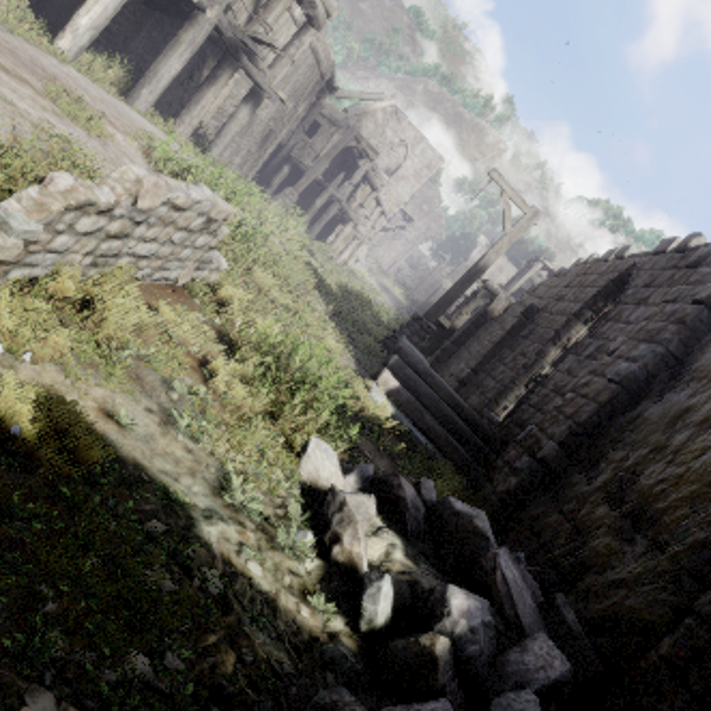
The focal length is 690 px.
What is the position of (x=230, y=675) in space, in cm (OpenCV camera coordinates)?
(-55, 147, 315)

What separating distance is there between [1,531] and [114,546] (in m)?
0.55

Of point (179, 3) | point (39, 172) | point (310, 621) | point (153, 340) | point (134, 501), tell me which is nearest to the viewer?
point (134, 501)

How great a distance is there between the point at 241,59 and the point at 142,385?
13.7 meters

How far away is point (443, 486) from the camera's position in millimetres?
8128

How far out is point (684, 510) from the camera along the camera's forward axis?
5569 millimetres

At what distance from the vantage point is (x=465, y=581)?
5.31 metres

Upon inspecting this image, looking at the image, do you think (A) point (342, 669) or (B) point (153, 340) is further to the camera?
(B) point (153, 340)

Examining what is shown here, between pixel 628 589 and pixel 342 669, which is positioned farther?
pixel 628 589

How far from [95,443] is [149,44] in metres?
16.5

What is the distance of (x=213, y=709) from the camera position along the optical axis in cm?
281

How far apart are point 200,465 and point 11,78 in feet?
17.8

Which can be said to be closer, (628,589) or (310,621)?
(310,621)

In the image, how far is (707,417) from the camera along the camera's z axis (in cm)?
649

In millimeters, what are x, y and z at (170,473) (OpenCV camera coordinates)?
(-1055, 705, 4142)

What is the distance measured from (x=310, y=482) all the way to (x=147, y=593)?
2356 mm

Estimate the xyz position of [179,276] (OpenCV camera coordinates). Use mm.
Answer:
(-1653, -738, 6928)

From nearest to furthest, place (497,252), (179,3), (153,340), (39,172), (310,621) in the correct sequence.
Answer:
(310,621)
(153,340)
(39,172)
(497,252)
(179,3)

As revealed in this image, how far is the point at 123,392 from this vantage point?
4.51 metres

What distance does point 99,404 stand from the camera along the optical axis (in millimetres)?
4186

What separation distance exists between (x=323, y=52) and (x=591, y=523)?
79.1ft

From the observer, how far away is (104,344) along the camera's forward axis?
465 centimetres

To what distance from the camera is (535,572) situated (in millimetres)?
6406
